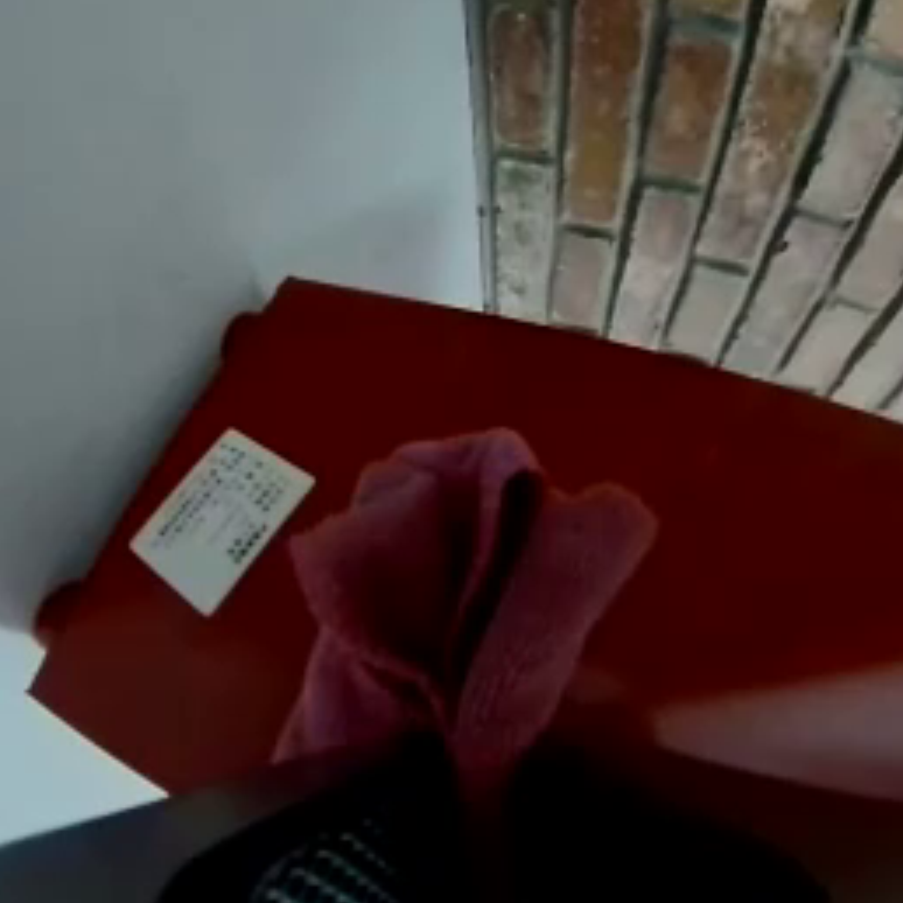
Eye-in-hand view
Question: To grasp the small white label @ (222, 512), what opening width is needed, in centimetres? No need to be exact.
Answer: Just about 5 centimetres.

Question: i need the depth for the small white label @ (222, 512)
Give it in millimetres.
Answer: 150 millimetres or so.

